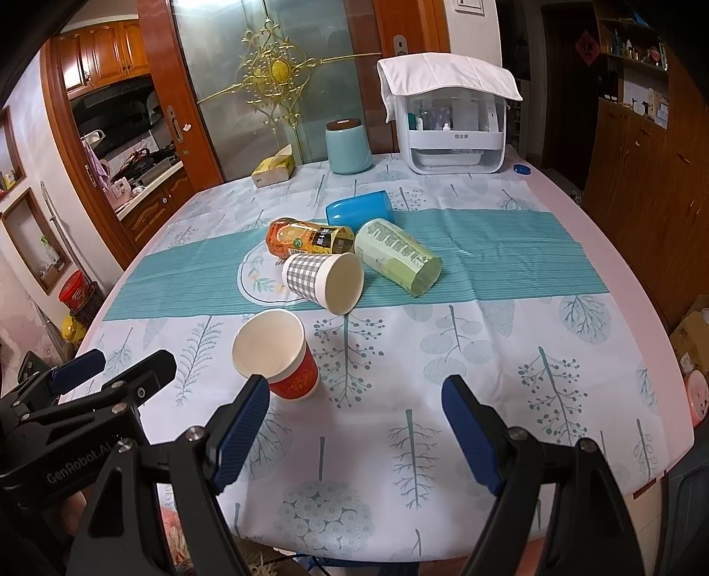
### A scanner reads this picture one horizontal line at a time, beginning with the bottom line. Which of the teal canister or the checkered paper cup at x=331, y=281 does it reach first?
the checkered paper cup

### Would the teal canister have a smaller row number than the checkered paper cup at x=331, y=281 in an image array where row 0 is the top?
yes

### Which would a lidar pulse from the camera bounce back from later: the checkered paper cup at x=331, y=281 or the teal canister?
the teal canister

